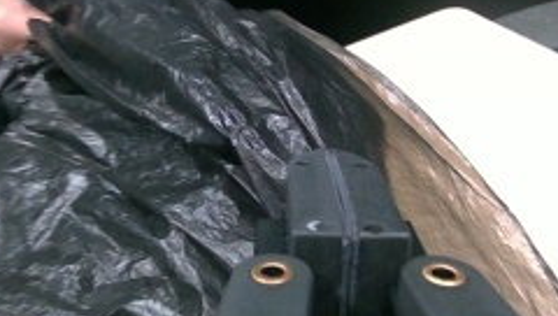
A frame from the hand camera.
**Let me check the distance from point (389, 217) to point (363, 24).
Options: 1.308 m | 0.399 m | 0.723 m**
1.308 m

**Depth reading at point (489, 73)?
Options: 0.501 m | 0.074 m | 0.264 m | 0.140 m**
0.501 m

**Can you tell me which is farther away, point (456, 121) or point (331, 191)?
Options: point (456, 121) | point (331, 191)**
point (456, 121)

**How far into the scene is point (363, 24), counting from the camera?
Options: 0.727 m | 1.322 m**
1.322 m

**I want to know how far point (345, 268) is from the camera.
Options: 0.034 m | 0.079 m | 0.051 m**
0.079 m

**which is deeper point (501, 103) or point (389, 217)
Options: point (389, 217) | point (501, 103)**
point (501, 103)

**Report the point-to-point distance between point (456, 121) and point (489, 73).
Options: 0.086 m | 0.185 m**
0.086 m

